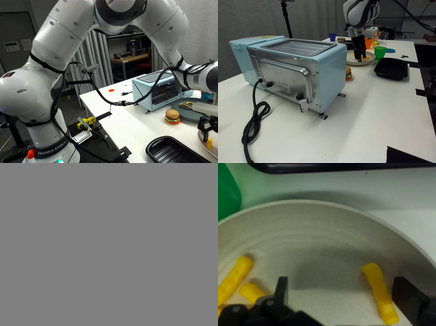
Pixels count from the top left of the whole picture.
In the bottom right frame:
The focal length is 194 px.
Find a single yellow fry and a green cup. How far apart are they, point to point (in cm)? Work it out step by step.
Single yellow fry: at (380, 292), depth ≈ 16.4 cm
Green cup: at (219, 200), depth ≈ 13.5 cm
Offset across the image ≈ 14.2 cm
Depth offset = 16.4 - 13.5 = 2.9 cm
Straight-line distance = √(offset across the image² + depth offset²) = √(14.2² + 2.9²) = 14.5 cm
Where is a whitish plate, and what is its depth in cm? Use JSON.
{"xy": [301, 206], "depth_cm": 14.4}
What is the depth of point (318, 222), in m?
0.155
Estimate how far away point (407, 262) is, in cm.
15.6
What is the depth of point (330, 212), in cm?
14.6
